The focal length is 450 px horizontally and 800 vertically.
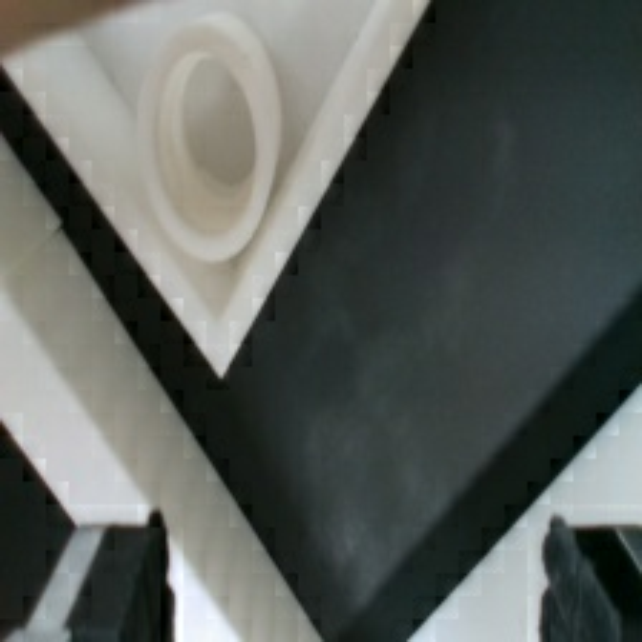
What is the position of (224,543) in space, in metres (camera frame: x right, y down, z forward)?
(-0.034, 0.043, 0.152)

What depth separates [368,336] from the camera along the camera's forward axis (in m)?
0.149

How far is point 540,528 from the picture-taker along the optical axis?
6.16 inches

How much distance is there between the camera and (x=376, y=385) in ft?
0.503

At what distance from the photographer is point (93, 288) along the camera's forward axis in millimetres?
145

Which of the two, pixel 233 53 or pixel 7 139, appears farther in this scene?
pixel 7 139

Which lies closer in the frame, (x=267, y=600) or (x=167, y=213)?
(x=167, y=213)

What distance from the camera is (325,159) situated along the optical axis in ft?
0.390

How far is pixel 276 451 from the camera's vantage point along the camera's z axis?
16.0 cm

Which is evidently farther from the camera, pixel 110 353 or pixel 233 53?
pixel 110 353

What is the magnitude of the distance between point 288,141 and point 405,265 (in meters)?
0.043

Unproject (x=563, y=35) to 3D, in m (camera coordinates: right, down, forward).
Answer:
(0.067, -0.044, 0.128)

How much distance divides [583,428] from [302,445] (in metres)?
0.096

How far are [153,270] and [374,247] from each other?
0.215 feet

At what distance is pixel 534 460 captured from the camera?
158mm

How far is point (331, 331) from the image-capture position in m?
0.149

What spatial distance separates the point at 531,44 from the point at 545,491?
8.5cm

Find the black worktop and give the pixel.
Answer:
(431, 345)
